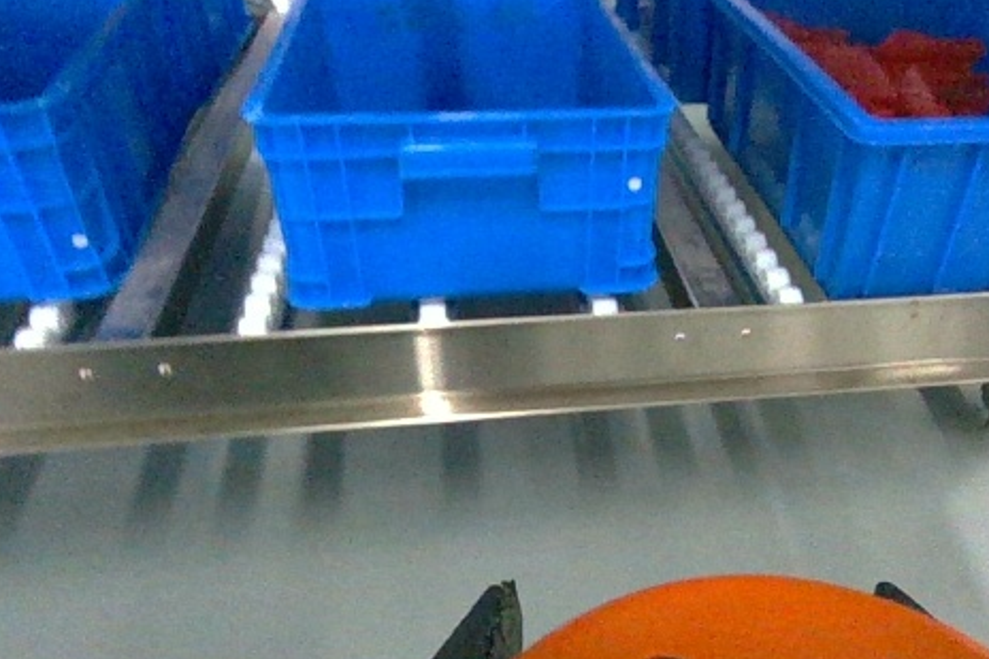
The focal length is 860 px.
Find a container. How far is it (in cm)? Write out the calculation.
Location: (525, 163)
Endpoints: (258, 147), (665, 126)
Span in the image = √((665 - 258)² + (147 - 126)²) = 408 px
Actual span ≈ 29.0 cm
Depth = focal length · actual span / span in the image = 860 · 29.0 / 408 = 61.1 cm
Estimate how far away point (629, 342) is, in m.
0.683
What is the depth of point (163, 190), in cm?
83.7
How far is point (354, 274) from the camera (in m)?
0.669
